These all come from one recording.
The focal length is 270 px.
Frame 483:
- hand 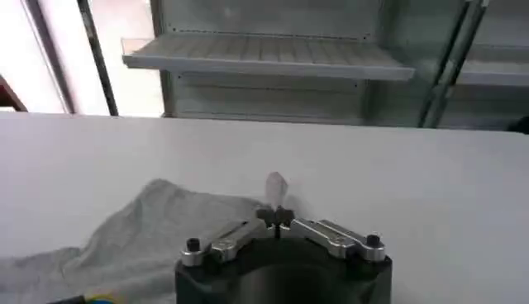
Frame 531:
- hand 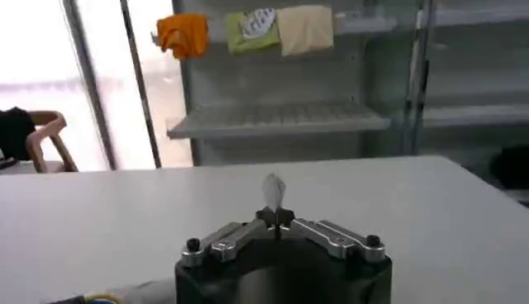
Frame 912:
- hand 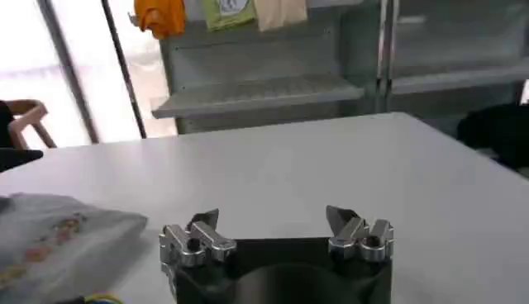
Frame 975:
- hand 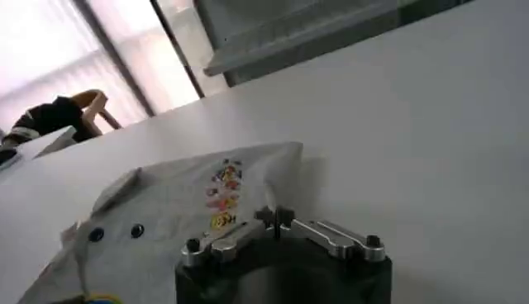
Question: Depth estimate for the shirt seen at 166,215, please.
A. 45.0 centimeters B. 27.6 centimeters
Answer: B. 27.6 centimeters

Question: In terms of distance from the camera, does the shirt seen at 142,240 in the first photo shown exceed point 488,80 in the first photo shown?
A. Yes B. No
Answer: B. No

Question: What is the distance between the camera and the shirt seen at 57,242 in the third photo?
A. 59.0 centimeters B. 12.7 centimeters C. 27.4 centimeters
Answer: C. 27.4 centimeters

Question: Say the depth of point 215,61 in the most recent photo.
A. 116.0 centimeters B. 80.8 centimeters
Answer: A. 116.0 centimeters

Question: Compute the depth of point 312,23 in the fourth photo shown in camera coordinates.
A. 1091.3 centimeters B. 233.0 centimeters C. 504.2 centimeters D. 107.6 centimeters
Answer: D. 107.6 centimeters

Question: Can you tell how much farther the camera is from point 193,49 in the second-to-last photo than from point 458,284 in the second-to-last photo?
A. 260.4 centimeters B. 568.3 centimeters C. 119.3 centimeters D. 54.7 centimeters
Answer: C. 119.3 centimeters

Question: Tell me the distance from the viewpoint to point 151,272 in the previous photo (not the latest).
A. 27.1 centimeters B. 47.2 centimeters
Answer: A. 27.1 centimeters

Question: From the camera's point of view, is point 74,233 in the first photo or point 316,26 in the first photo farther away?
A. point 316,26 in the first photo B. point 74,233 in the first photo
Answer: A. point 316,26 in the first photo

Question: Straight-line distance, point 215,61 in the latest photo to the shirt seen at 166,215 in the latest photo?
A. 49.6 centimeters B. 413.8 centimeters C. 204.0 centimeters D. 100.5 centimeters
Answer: D. 100.5 centimeters

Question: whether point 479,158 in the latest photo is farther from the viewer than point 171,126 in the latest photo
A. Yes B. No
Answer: B. No

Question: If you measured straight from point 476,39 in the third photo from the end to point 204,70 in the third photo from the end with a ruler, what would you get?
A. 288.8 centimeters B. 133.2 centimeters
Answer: B. 133.2 centimeters

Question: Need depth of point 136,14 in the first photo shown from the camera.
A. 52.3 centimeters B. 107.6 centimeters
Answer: B. 107.6 centimeters

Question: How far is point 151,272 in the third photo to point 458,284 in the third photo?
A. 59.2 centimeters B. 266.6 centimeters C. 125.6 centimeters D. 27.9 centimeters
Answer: D. 27.9 centimeters

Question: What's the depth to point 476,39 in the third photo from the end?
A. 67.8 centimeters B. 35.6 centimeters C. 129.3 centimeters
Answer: C. 129.3 centimeters

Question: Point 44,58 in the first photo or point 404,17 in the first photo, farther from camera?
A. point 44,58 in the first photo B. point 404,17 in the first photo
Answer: A. point 44,58 in the first photo

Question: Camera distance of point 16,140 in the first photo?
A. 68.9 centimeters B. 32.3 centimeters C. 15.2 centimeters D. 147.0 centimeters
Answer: B. 32.3 centimeters

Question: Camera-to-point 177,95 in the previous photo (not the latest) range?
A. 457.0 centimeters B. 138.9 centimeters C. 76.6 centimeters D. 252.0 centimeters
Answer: B. 138.9 centimeters

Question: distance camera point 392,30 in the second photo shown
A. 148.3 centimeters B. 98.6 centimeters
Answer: B. 98.6 centimeters

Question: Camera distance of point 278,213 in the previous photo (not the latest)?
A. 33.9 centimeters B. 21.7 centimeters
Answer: A. 33.9 centimeters

